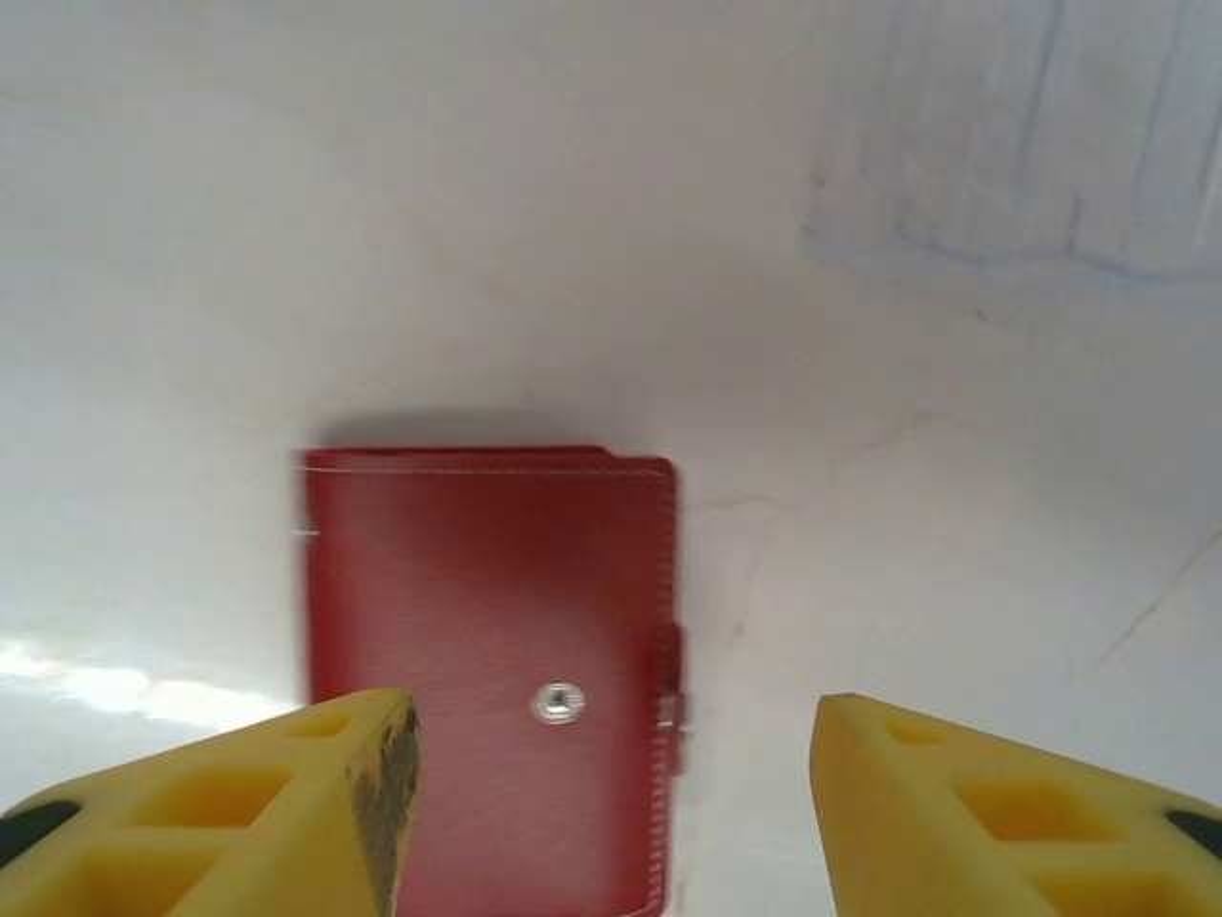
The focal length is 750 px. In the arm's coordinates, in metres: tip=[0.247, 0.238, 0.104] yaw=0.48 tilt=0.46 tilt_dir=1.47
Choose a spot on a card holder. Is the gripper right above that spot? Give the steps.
Card holder: at (489, 581)
Spot straight below the gripper: (533, 594)
Gap right in the image: about -0.008 m
Gap up in the image: about 0.003 m
Image right, in the arm's axes = (cos(yaw), sin(yaw)) = (cos(0.48), sin(0.48)) = (0.887, 0.462)
Image up, in the arm's axes = (-sin(yaw), cos(yaw)) = (-0.462, 0.887)
Move = gap right * image right + gap up * image up = -0.008 * (0.887, 0.462) + 0.003 * (-0.462, 0.887) = (-0.008, -0.001) m
New position = tip + move = (0.247, 0.238) + (-0.008, -0.001) = (0.239, 0.237) m
Distance to move = sqrt((-0.008)^2 + (-0.001)^2) = 0.008 m
Lined up (within 0.02 m)? 0.008 < 0.02, so yes
